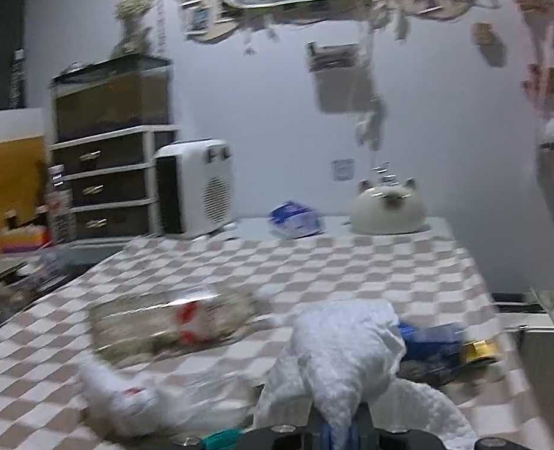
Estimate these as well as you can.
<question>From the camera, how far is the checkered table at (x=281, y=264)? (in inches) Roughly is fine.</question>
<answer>around 31 inches</answer>
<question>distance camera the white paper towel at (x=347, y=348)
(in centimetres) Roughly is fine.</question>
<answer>around 14 centimetres</answer>
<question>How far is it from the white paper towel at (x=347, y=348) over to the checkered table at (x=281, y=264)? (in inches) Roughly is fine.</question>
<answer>around 26 inches</answer>
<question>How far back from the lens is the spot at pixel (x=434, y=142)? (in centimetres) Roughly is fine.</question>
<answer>around 110 centimetres</answer>
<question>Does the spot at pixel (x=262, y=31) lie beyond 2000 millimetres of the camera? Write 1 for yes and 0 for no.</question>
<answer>0</answer>
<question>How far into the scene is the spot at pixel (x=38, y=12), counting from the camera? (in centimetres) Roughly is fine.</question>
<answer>around 133 centimetres</answer>
